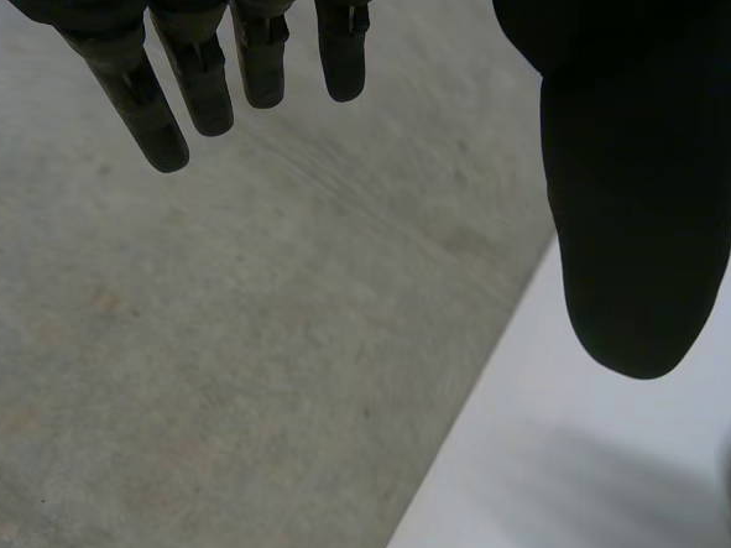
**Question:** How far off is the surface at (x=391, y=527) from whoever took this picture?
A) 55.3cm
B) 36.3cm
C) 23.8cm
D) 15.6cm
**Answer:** A) 55.3cm

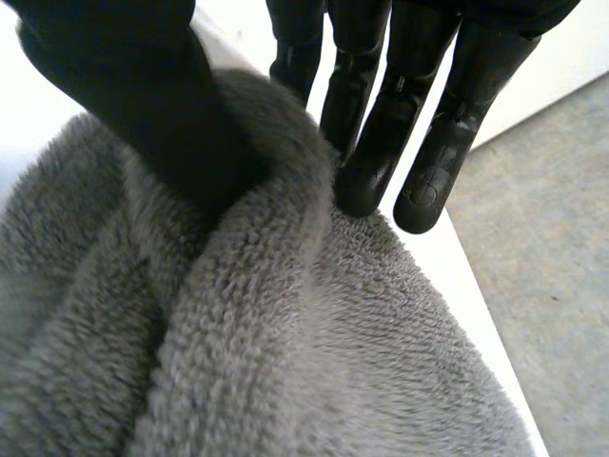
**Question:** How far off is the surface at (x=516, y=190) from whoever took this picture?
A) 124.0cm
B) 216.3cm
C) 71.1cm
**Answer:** C) 71.1cm

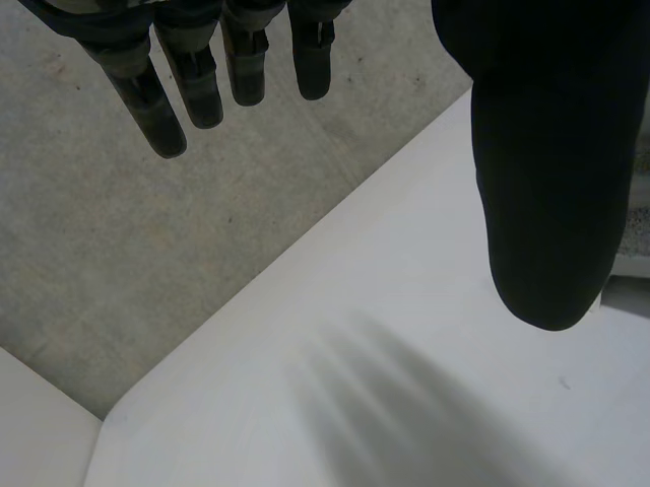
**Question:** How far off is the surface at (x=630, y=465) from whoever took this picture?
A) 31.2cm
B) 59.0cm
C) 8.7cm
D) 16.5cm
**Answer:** D) 16.5cm

